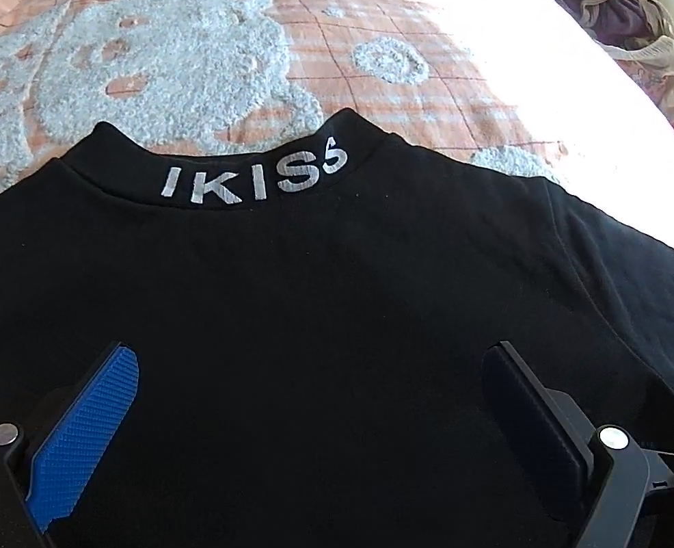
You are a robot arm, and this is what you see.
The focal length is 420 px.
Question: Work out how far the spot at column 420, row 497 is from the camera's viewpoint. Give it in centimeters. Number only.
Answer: 14

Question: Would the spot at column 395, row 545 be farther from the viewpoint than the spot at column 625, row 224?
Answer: No

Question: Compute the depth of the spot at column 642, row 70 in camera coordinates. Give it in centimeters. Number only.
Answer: 95

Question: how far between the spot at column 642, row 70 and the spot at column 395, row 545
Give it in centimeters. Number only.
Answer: 145

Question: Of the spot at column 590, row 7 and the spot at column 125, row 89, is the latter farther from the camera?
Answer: No

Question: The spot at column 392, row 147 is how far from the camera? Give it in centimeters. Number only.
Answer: 22

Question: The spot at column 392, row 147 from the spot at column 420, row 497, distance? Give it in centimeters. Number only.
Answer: 17

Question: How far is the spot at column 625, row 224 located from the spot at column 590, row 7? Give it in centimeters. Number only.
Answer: 125

